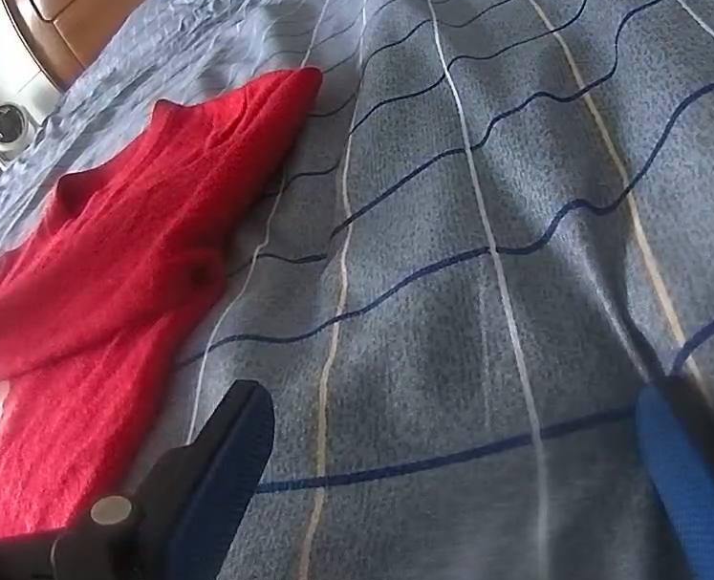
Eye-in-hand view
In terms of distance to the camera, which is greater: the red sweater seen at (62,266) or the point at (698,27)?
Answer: The red sweater seen at (62,266) is further away.
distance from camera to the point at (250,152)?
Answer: That's 253mm.
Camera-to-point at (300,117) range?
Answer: 270mm from the camera.
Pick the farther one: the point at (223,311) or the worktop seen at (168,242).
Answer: I can't tell, because I don't see any worktop.
